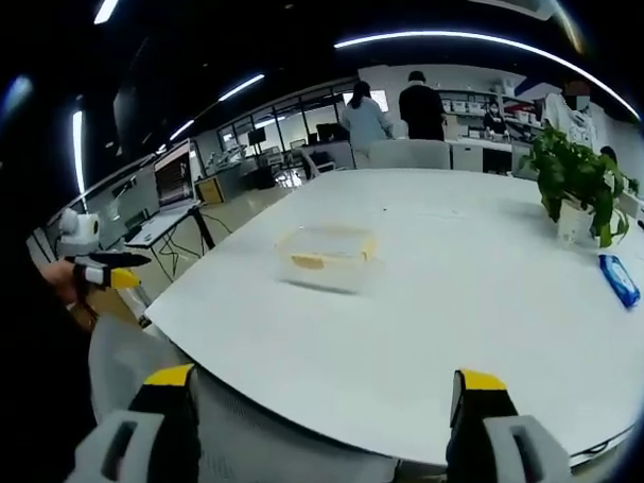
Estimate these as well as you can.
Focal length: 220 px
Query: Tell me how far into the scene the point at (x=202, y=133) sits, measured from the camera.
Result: 198.1 inches
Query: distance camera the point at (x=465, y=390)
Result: 2.6 inches
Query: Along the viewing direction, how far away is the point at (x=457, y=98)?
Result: 120.4 inches
